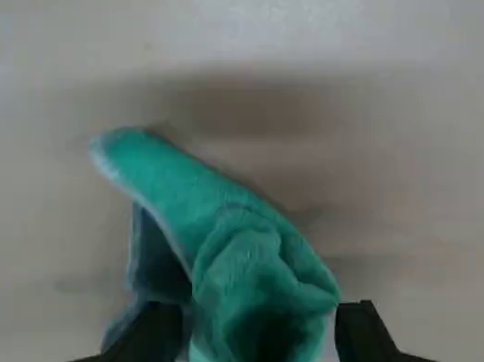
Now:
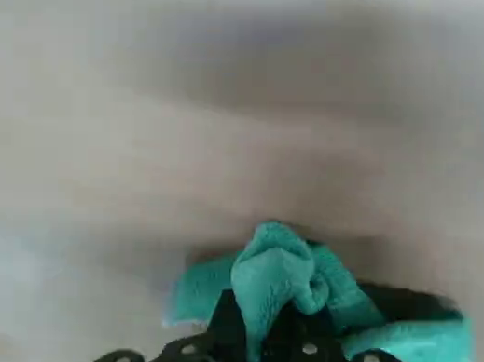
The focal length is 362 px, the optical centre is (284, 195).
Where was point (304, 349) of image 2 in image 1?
on the gripper
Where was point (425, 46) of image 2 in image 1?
out of view
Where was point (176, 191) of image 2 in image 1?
out of view
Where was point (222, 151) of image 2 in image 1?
out of view
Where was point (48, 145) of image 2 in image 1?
out of view
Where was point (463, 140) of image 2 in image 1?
out of view
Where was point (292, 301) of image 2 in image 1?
moved
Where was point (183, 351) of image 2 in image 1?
on the gripper
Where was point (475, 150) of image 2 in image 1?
out of view
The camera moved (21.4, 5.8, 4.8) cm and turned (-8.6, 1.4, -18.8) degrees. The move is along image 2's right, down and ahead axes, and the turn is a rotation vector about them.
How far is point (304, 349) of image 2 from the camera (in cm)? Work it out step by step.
In image 1: it moves with the camera, so can't triangulate
Depth by eye ≈ 10.1 cm
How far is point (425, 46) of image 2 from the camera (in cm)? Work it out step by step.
In image 1: out of view, so can't triangulate
Depth by eye ≈ 12.1 cm
